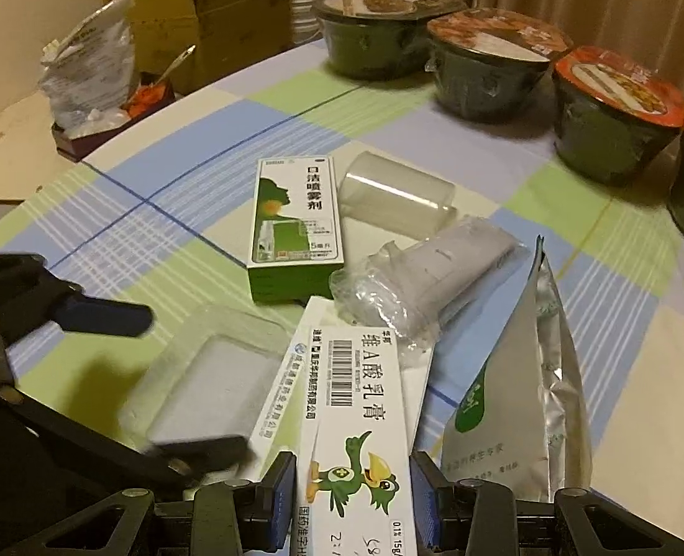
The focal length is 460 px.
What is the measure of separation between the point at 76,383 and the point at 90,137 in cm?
84.2

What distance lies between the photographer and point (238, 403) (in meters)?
0.23

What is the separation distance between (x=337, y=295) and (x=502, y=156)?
0.25m

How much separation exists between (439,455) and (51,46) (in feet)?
3.79

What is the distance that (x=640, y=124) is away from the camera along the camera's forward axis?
0.31m

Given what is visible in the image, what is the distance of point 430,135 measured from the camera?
421 mm

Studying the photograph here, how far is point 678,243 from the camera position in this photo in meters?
0.34

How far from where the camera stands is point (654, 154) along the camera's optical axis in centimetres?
34.6

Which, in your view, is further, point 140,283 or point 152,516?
point 140,283

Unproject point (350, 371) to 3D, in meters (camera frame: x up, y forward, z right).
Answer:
(-0.033, 0.163, 0.003)

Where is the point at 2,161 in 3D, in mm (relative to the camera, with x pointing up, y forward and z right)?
(347, 969, -883)

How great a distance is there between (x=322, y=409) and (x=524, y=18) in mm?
536

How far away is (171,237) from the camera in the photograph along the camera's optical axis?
32.2 centimetres

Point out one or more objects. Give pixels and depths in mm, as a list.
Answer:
- white carton (361, 450): 135 mm
- green-and-white box (296, 233): 279 mm
- dark green bowls (485, 77): 388 mm
- silver pouch (528, 394): 153 mm

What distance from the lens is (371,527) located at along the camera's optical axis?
114 millimetres

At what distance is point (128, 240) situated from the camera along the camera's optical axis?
0.32 meters

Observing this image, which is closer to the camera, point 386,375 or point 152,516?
point 152,516

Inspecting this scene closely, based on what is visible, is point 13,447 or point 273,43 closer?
point 13,447
